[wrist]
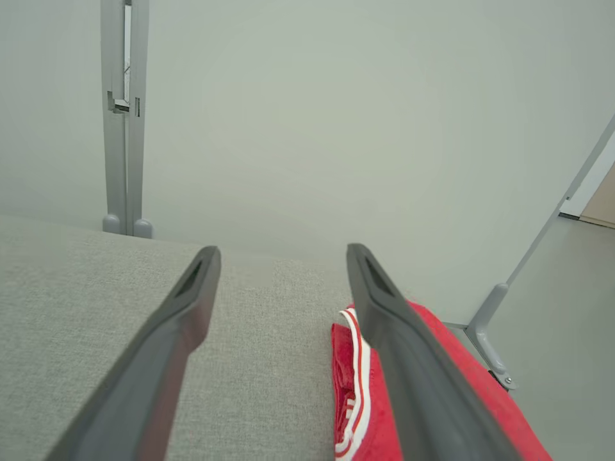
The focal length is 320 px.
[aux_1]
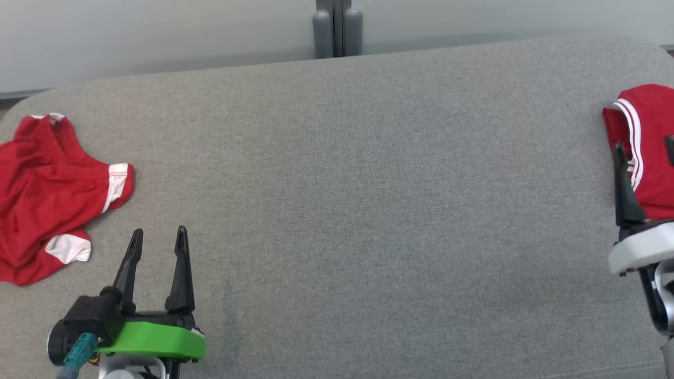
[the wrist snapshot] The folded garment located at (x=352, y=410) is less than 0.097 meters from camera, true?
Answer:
no
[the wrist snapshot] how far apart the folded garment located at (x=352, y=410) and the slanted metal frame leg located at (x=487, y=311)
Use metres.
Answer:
0.818 meters
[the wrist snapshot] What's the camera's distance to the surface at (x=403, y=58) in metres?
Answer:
0.607 meters
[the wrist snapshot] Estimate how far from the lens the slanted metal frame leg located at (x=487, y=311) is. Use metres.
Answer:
0.915 meters
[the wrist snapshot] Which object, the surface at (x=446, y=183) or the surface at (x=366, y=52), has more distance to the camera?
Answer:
the surface at (x=446, y=183)
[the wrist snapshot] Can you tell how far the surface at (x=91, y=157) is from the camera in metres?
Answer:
0.601 meters
